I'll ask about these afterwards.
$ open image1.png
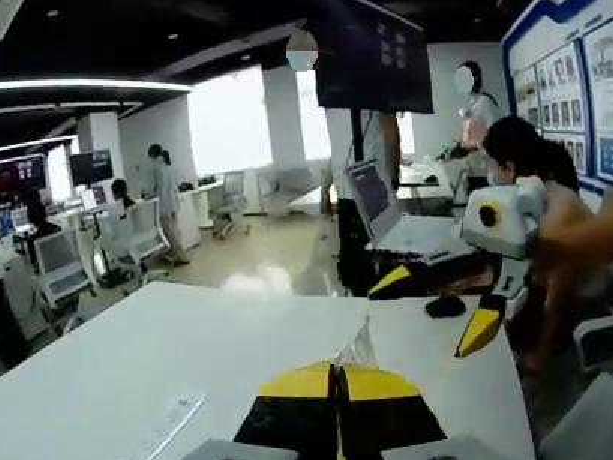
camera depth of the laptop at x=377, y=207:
99cm
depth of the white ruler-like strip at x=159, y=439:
42cm
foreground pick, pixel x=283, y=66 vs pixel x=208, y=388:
pixel x=208, y=388
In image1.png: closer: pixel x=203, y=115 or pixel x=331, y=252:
pixel x=331, y=252
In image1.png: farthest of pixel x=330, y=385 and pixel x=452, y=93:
pixel x=452, y=93
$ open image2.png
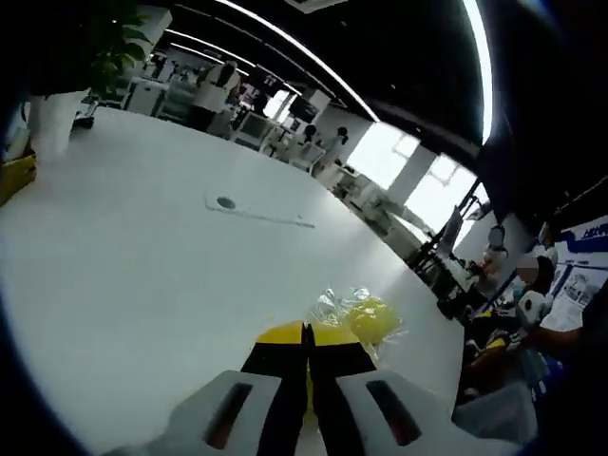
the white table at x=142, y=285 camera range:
15cm
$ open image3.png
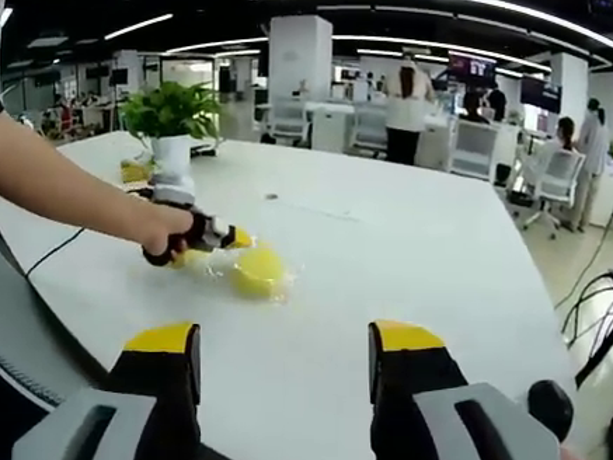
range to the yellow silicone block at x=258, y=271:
45cm
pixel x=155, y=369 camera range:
7cm
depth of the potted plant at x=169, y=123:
86cm
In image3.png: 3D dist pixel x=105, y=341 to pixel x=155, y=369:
35cm
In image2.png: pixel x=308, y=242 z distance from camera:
45cm
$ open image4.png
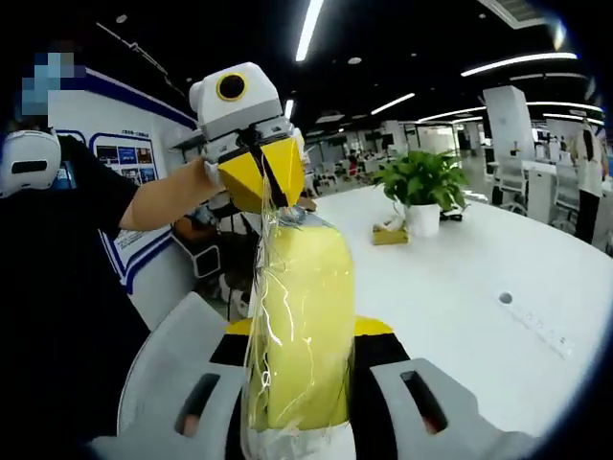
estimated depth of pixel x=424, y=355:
26cm
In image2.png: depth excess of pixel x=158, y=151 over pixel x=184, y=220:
11cm
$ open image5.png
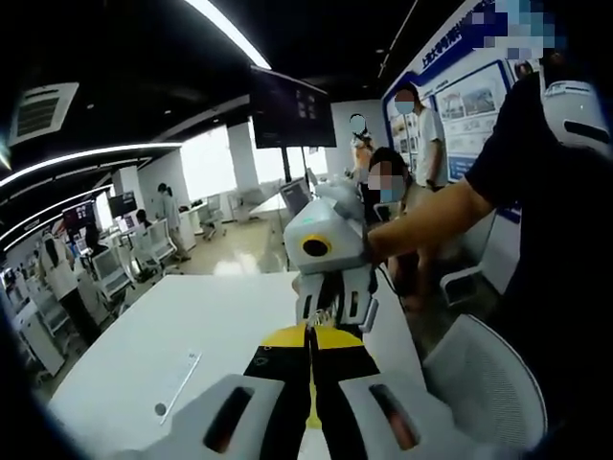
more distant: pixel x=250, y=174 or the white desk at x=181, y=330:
pixel x=250, y=174
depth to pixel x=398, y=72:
236cm
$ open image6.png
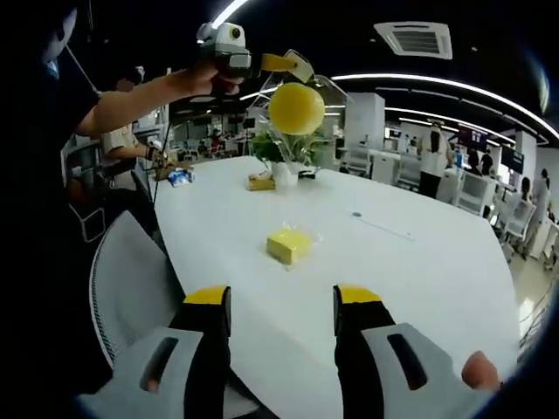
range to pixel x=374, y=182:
108cm
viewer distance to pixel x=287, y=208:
71cm
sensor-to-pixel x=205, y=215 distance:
65cm
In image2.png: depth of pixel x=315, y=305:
29cm
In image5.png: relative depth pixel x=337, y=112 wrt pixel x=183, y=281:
323cm
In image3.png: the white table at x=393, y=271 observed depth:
52cm
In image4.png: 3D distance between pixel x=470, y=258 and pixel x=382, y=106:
567cm
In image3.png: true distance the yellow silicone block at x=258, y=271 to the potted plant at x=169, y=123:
70cm
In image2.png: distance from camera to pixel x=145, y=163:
31cm
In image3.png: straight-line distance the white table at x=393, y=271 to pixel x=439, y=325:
15cm
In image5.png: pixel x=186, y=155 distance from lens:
462cm
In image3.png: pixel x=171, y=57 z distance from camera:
480cm
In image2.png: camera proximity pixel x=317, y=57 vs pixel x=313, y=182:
pixel x=313, y=182
